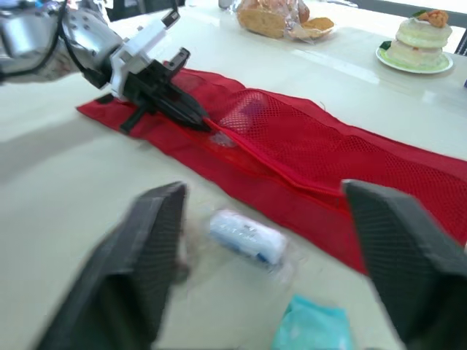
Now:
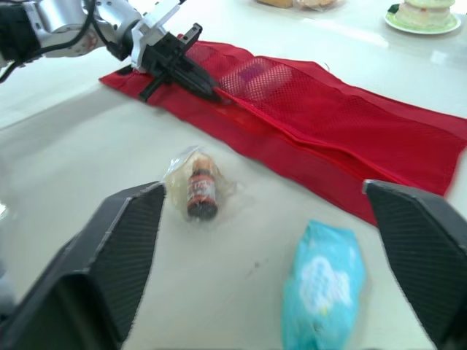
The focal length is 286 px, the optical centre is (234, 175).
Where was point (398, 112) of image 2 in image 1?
[401, 155]
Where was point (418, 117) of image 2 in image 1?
[422, 161]
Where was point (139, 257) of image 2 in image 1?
on the gripper
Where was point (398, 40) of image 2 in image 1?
[389, 77]
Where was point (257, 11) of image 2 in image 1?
[246, 40]
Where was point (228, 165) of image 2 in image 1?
[218, 212]
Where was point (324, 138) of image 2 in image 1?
[325, 183]
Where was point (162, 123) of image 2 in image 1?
[144, 160]
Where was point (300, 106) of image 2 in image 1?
[297, 145]
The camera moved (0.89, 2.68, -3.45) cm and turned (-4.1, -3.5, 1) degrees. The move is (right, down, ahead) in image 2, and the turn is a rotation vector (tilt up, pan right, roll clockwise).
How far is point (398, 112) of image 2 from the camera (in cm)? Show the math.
In image 1: (401, 155)
Lens distortion: small
Corrected for the turn = (401, 155) rotated by (4.1, 3.5, -1) degrees = (426, 130)
Shift in x = 426 − 398 = 28 px
Pixels from centre = 426 − 234 = 192 px
Depth = (focal length × move right − pixels from centre × move ahead) / shift = (286 × 0.89 − 192 × (-3.45)) / 28 = (254.54 − (-662.4)) / 28 = 916.94 / 28 = 32.7 cm
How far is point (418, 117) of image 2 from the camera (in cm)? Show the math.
In image 1: (422, 161)
Lens distortion: small
Corrected for the turn = (422, 161) rotated by (4.1, 3.5, -1) degrees = (449, 136)
Shift in x = 449 − 418 = 31 px
Pixels from centre = 449 − 234 = 215 px
Depth = (focal length × move right − pixels from centre × move ahead) / shift = (286 × 0.89 − 215 × (-3.45)) / 31 = (254.54 − (-741.75)) / 31 = 996.29 / 31 = 32.1 cm
